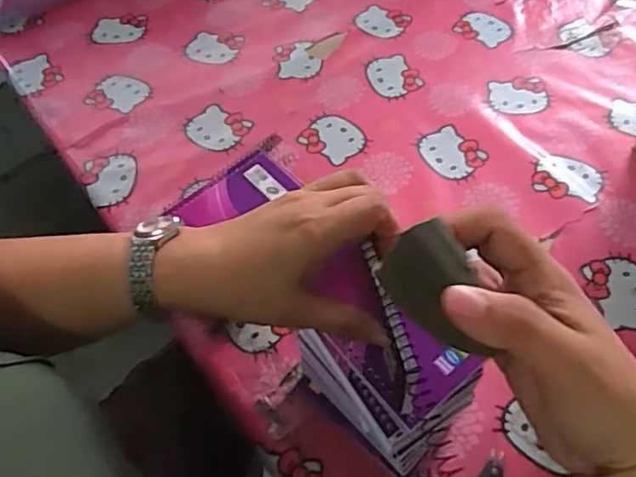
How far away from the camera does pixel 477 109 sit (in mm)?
766

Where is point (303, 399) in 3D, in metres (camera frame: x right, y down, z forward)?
(-0.013, 0.151, 0.581)

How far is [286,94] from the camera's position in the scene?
0.799 metres

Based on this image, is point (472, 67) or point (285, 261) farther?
point (472, 67)

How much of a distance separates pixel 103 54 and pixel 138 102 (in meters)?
0.126

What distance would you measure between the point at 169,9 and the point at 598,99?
25.82 inches

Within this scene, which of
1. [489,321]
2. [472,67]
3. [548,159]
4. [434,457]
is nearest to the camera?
[489,321]

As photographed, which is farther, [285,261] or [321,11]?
[321,11]

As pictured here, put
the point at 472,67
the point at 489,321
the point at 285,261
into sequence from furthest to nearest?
the point at 472,67, the point at 285,261, the point at 489,321

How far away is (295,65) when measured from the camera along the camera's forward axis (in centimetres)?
82.5

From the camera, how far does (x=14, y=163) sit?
4.003 ft

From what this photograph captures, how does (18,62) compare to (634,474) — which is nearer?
(634,474)

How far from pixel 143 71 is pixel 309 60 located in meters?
0.242

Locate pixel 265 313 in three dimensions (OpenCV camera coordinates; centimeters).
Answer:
(-3.0, 4.1, 34.1)

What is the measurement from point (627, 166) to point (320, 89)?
0.406 m

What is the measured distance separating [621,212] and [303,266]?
0.505m

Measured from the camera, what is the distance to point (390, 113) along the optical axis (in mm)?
770

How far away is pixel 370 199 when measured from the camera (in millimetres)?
332

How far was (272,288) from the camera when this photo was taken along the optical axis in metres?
0.332

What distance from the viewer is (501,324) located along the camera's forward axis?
234 mm

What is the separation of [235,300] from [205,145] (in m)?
0.456

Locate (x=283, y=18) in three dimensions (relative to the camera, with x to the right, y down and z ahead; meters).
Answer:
(-0.054, -0.348, 0.885)

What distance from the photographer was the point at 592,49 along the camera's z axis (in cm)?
82.1
